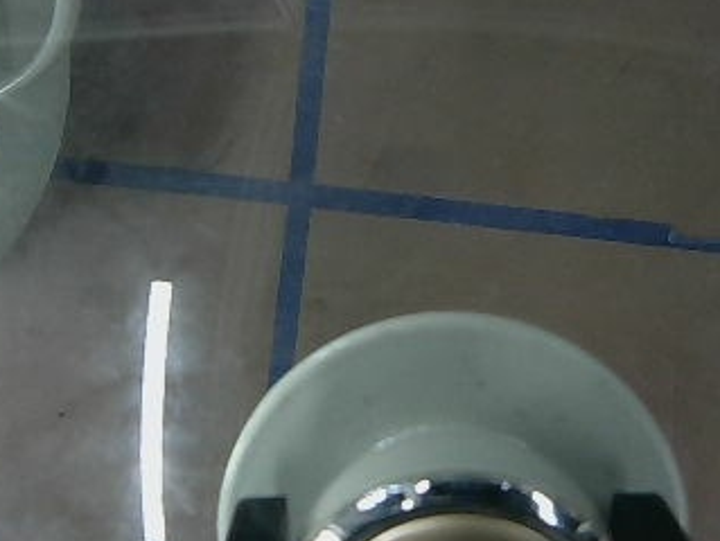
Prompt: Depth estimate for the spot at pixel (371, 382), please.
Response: It's about 6.3 inches away.

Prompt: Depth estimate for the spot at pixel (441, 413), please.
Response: It's about 6.1 inches away.

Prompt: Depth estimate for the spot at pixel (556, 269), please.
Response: It's about 15.6 inches away.

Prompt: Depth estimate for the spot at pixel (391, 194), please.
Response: It's about 14.6 inches away.

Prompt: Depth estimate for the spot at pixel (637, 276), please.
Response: It's about 15.6 inches away.

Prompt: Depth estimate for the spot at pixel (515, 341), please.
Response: It's about 6.3 inches away.

